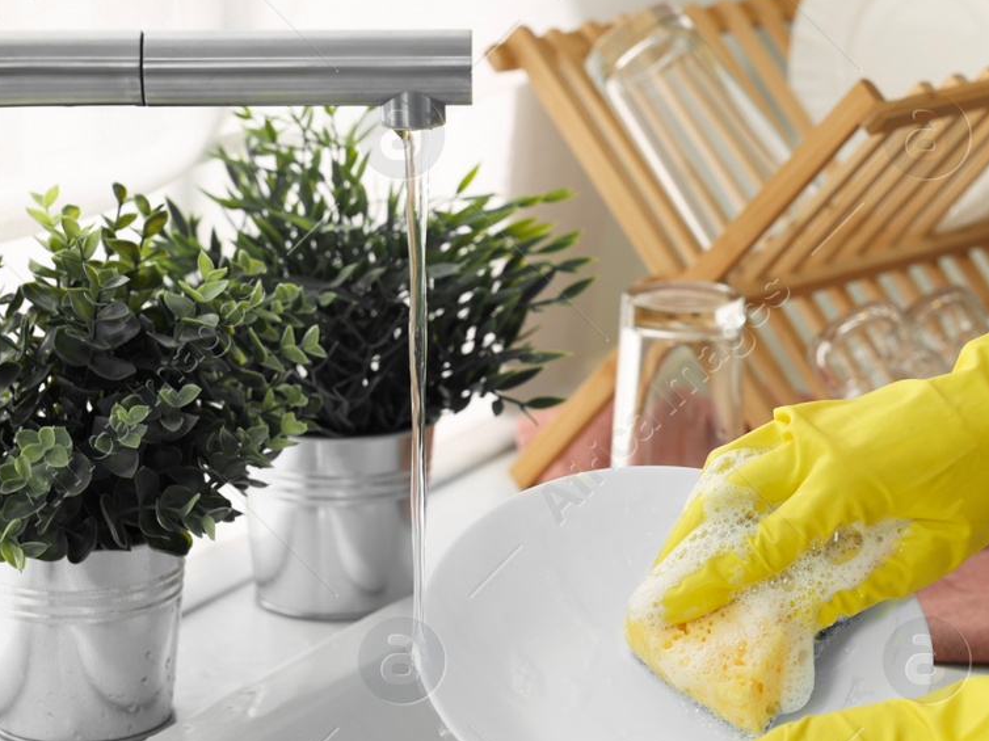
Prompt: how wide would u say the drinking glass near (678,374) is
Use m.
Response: 0.06

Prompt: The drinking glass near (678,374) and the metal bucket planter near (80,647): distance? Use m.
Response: 0.37

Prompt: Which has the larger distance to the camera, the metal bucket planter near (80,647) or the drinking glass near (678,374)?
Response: drinking glass

